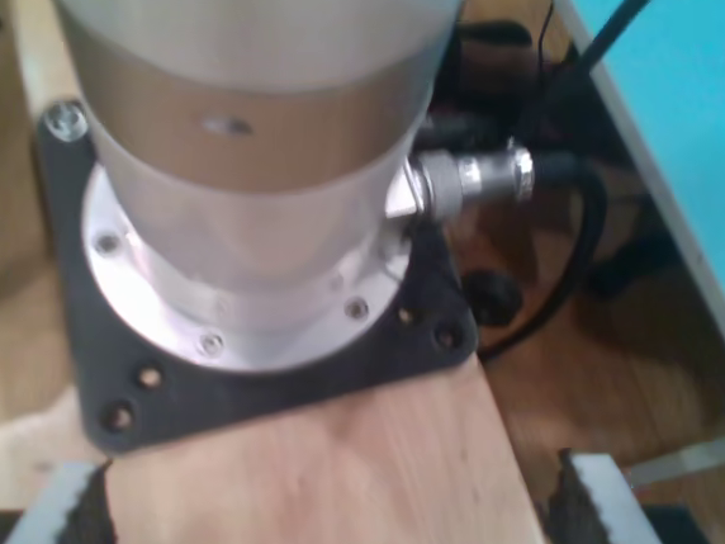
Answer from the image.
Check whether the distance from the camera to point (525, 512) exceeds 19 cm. Yep
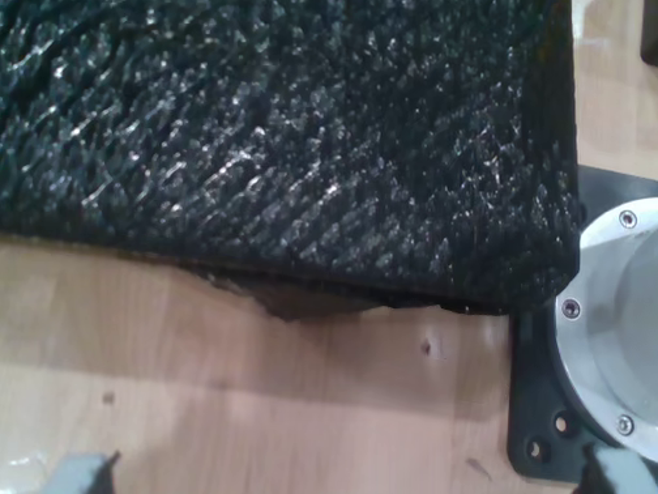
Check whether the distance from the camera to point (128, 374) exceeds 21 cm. Yep
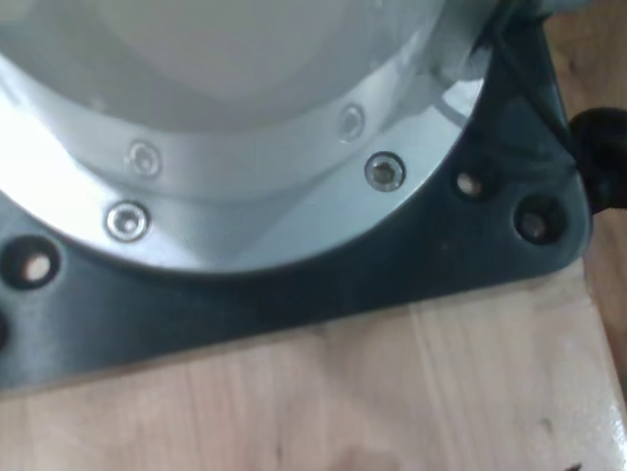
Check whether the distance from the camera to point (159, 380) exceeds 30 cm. Nope
